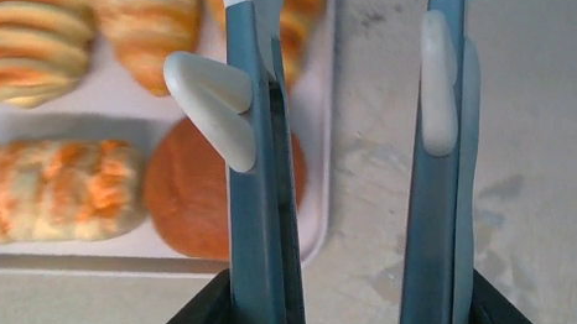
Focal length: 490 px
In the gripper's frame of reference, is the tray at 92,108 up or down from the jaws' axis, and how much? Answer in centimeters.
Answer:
down 6.4
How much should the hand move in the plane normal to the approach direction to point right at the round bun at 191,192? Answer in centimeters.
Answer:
left 8.2, down 7.7
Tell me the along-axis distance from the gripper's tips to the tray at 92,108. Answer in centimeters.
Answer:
21.7
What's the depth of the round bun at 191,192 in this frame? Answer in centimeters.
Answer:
25.7
